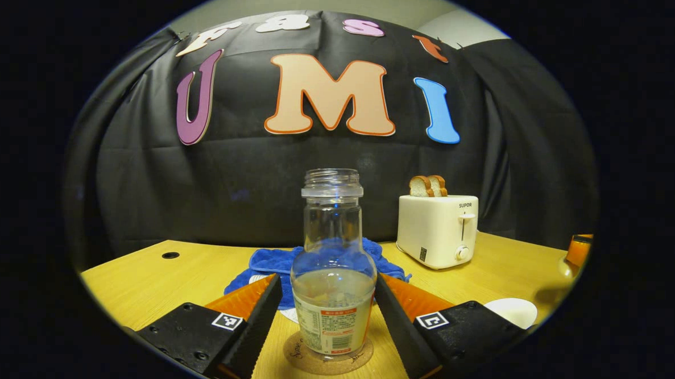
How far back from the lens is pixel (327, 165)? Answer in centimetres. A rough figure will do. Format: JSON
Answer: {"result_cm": 45}
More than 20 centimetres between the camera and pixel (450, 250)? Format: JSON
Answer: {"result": true}
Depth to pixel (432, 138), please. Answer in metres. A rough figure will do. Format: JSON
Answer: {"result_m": 0.49}
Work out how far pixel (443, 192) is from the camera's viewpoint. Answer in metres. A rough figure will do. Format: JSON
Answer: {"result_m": 0.36}
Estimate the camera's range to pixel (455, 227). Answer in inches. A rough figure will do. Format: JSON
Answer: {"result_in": 11}
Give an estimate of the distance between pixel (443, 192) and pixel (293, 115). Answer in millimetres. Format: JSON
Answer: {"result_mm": 414}
